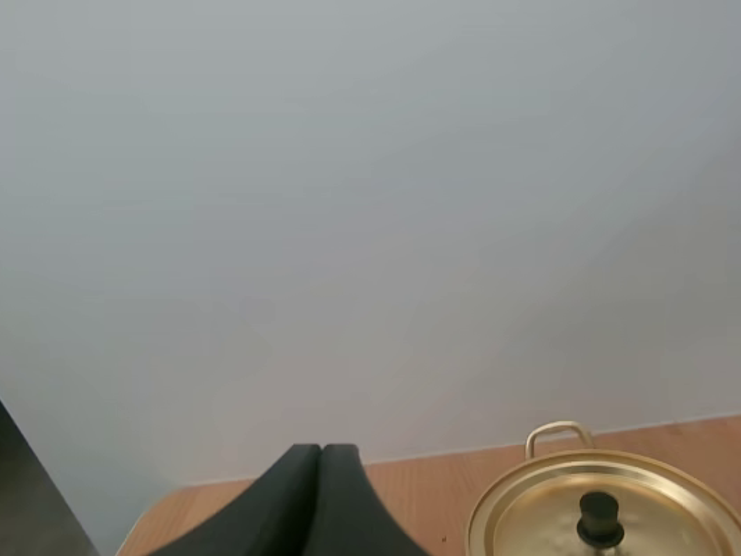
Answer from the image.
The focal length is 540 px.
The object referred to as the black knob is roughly 3.3 cm long.
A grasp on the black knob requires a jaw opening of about 2.2 cm.
